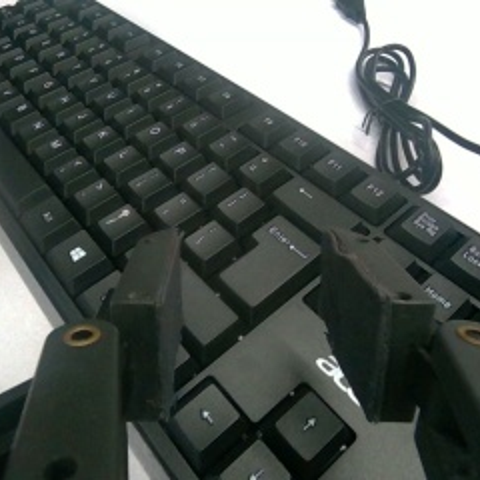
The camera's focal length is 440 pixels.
**Question:** When a scanner sweeps this picture from top to bottom, does it reach the acer logo later than the Enter key @ <277, 269>?
**Answer:** Yes

**Question:** Trimming the image upward from its lower edge, which of the acer logo or the Enter key @ <277, 269> is the last to be trimmed off?
**Answer:** The Enter key

**Question:** Right or left: which direction should I push the acer logo to close its gap with the photo's centre line?
**Answer:** Left

